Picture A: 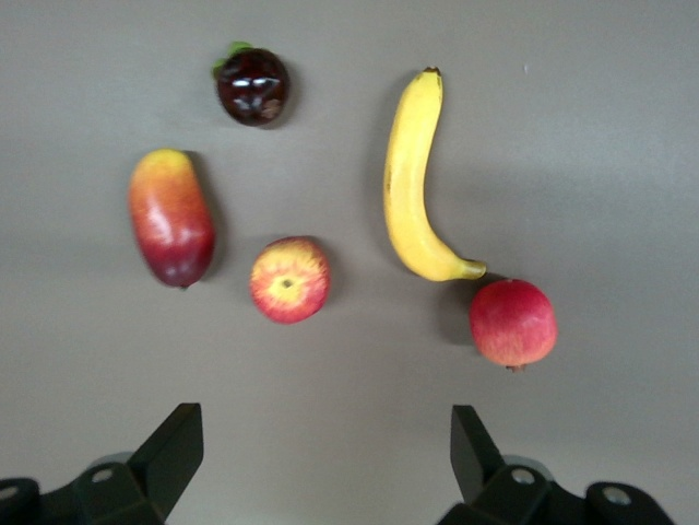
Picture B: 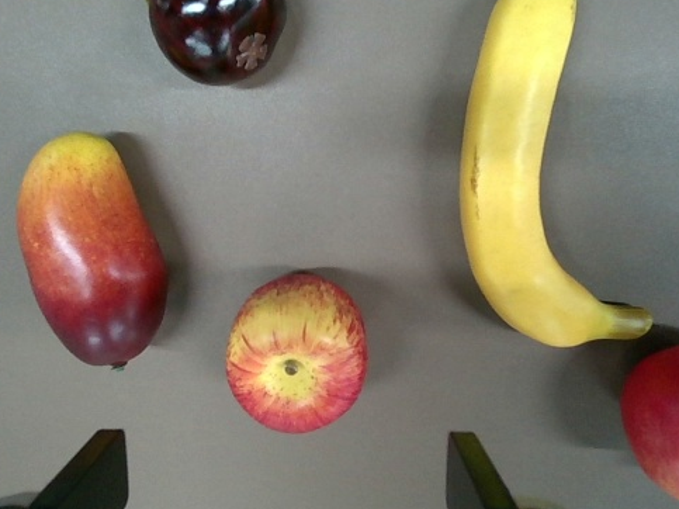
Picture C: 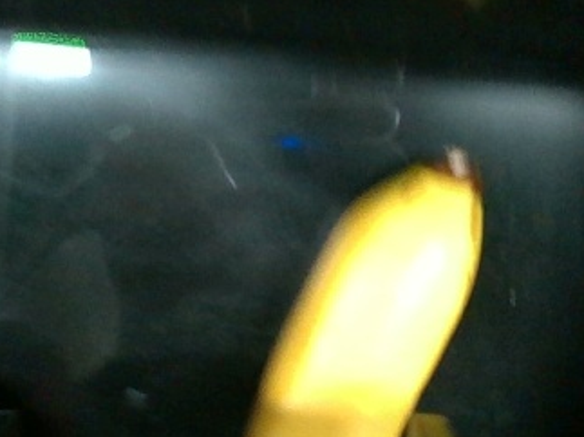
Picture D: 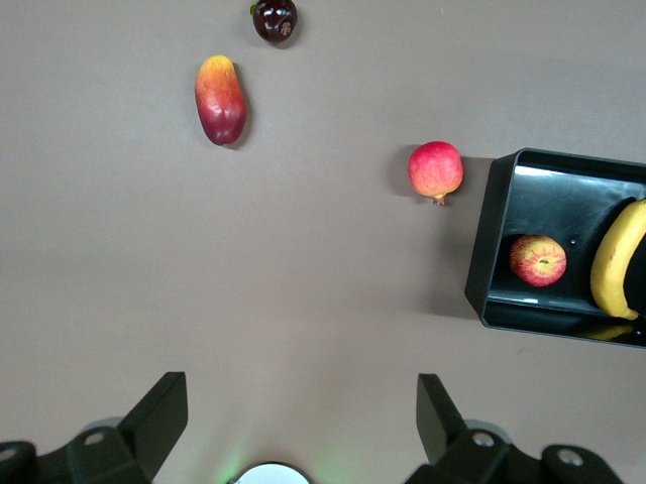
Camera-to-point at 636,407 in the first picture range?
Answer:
About 45.0 centimetres from the camera.
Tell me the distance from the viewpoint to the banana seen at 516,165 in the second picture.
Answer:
I'd estimate 24.5 centimetres.
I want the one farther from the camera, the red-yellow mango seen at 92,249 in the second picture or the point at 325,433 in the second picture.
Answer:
It would be the point at 325,433 in the second picture.
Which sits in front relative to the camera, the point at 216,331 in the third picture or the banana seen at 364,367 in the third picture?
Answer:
Pretty sure it's the banana seen at 364,367 in the third picture.
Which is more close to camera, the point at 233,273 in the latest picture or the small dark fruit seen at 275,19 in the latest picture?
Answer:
That would be the small dark fruit seen at 275,19 in the latest picture.
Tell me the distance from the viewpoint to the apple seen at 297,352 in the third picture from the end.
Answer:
The apple seen at 297,352 in the third picture from the end sits about 24.8 centimetres away.
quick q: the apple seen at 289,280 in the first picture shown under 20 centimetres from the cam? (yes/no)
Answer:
No
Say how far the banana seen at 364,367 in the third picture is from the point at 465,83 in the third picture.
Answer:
It comes to 8.0 centimetres.
